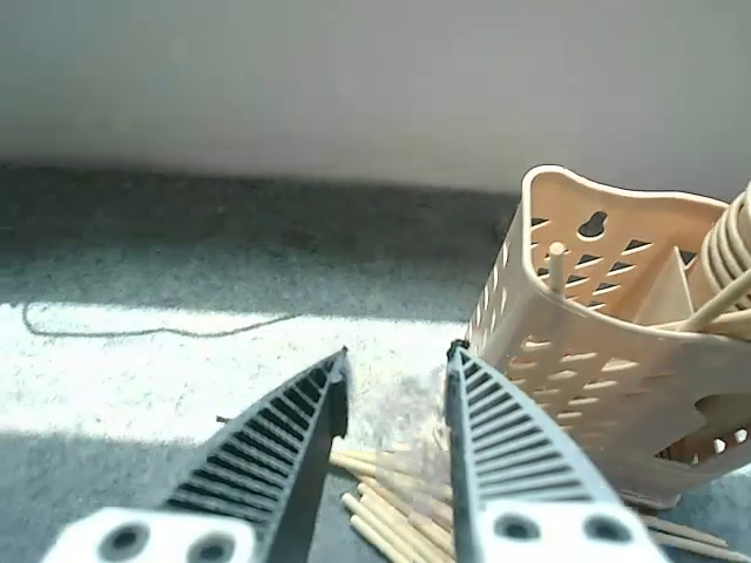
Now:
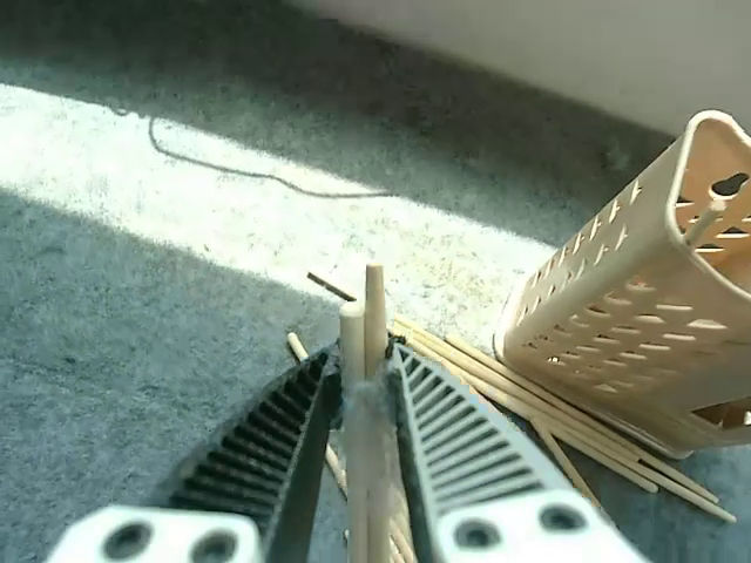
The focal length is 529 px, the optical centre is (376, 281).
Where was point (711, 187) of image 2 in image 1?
[578, 231]
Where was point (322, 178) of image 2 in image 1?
[216, 318]
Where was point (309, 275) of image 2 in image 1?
[217, 418]
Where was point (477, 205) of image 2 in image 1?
[383, 304]
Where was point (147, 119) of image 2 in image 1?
[19, 306]
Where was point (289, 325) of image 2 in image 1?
hidden
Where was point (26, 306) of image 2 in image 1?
out of view
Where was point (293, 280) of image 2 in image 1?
[201, 429]
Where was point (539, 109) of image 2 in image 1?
[420, 202]
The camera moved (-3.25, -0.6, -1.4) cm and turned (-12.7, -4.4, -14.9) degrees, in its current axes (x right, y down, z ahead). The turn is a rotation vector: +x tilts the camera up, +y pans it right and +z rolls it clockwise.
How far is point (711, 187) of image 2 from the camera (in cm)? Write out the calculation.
Match in image 1: (578, 231)
Lens distortion: small
With the camera's turn undone = (578, 231) rotated by (12.7, 4.4, 14.9) degrees = (657, 170)
Parallax in x = 657 - 711 = -54 px
Pixels from centre = 657 - 376 = 281 px
Depth = (focal length * move right - pixels from centre * move ahead) / parallax = (529 * (-3.25) - 281 * (-1.4)) / (-54) = (-1719.25 - (-393.4)) / (-54) = -1325.85 / (-54) = 24.6 cm
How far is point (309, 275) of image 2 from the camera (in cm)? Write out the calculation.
Match in image 1: (217, 418)
Lens distortion: small
With the camera's turn undone = (217, 418) rotated by (12.7, 4.4, 14.9) degrees = (250, 260)
Parallax in x = 250 - 309 = -59 px
Pixels from centre = 250 - 376 = -126 px
Depth = (focal length * move right - pixels from centre * move ahead) / parallax = (529 * (-3.25) - (-126) * (-1.4)) / (-59) = (-1719.25 - 176.4) / (-59) = -1895.65 / (-59) = 32.1 cm
